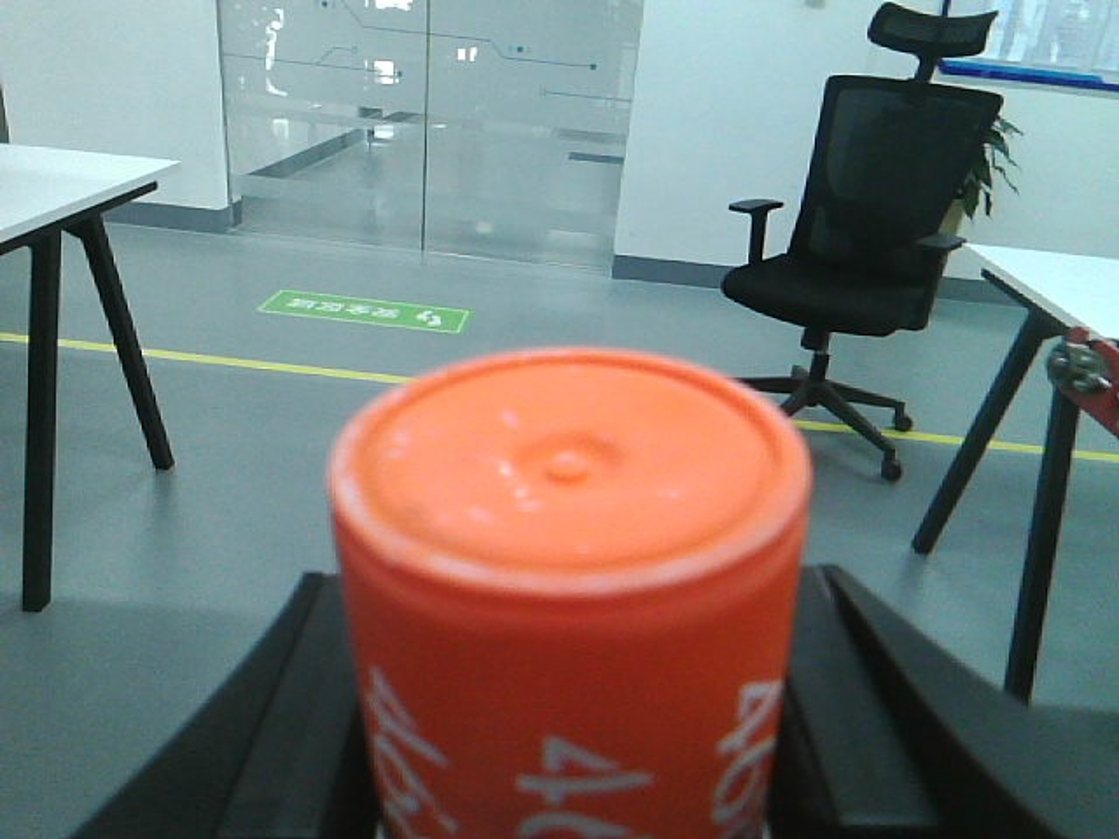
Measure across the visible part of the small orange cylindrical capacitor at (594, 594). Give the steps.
Physical span ≈ 4.1 cm
Edges: (343, 594), (796, 594)
Span in pixels = 796 - 343 = 453 px
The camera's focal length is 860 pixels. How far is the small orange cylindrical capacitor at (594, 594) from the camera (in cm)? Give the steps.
Depth = focal length * physical span / span in pixels = 860 * 4.1 / 453 = 7.8 cm
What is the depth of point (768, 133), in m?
3.688
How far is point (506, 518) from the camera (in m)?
0.075
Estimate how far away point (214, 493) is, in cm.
200.8
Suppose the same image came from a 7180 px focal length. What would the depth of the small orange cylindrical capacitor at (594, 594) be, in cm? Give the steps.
Depth = focal length * physical span / span in pixels = 7180 * 4.1 / 453 = 65.0 cm
